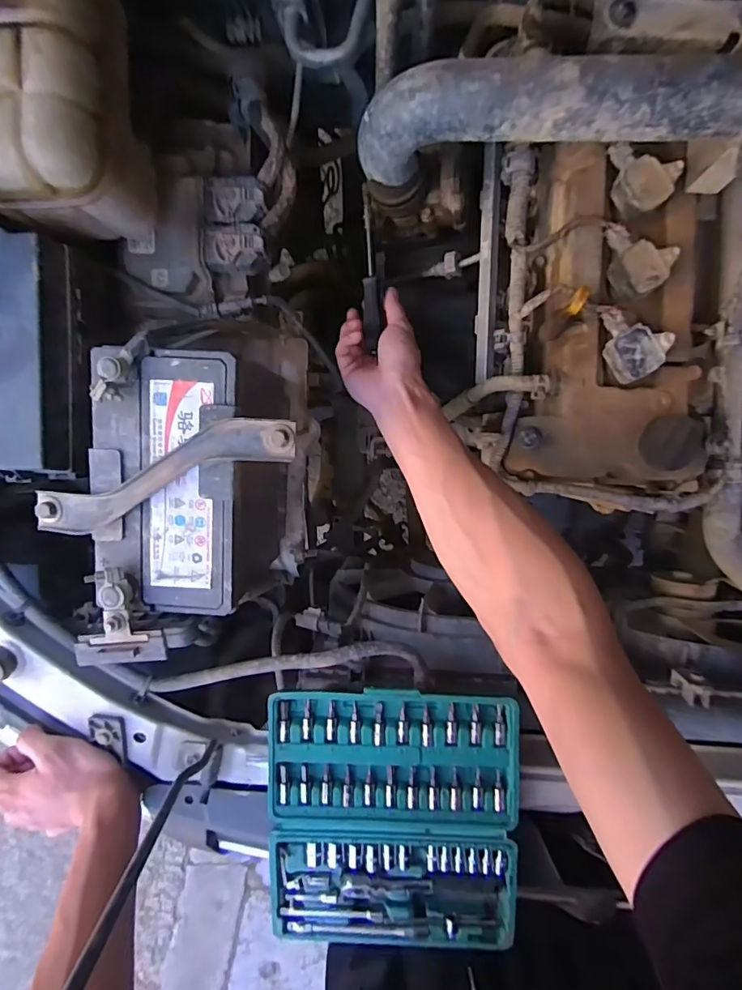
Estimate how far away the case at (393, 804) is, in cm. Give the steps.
Opposite edges: (393, 690), (393, 946)
True size parallel to the image plane ≈ 24.4 cm
Apparent size = 946 - 690 = 256 px
Focal length ≈ 490 px
Depth = focal length × true size / apparent size = 490 × 24.4 / 256 = 46.7 cm
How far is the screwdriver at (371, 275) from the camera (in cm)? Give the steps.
Opposite edges: (367, 190), (373, 354)
True size parallel to the image plane ≈ 18.7 cm
Apparent size = √((373 - 367)² + (354 - 190)²) = 164 px
Depth = focal length × true size / apparent size = 490 × 18.7 / 164 = 55.9 cm
